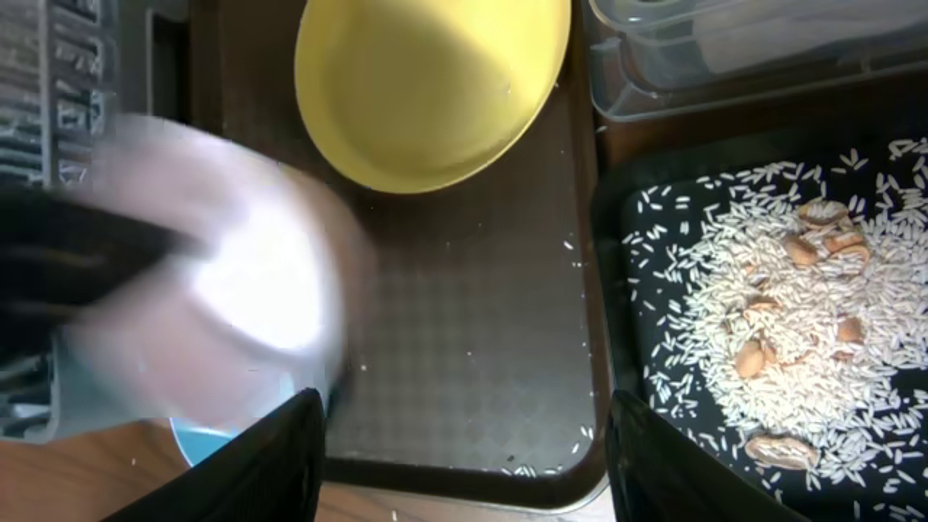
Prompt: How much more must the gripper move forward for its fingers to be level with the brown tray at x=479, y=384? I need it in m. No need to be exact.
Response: Around 0.15 m to go.

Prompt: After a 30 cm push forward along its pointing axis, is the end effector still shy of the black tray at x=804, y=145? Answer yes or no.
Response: No.

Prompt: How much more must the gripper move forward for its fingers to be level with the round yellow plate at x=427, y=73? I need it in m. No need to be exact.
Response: Roughly 0.25 m.

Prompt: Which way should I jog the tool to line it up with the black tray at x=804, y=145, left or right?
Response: From what I can see, right.

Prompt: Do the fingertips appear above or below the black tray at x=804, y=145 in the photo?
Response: In the photo, the fingertips are below the black tray at x=804, y=145.

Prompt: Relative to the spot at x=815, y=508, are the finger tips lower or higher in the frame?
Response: The finger tips are higher in the frame.

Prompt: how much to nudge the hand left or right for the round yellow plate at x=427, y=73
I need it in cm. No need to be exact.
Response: 2 cm to the left.

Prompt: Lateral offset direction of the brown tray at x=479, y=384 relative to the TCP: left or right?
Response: My answer: right.

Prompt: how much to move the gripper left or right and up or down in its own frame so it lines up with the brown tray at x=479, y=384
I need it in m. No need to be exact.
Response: Shift 0.01 m to the right and 0.11 m down.

